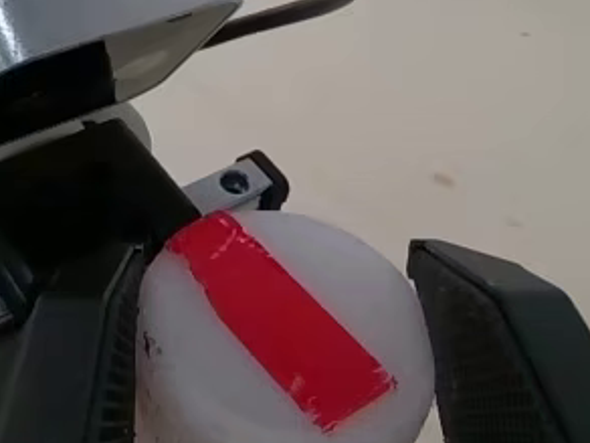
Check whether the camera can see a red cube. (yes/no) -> No
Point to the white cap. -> (269, 338)
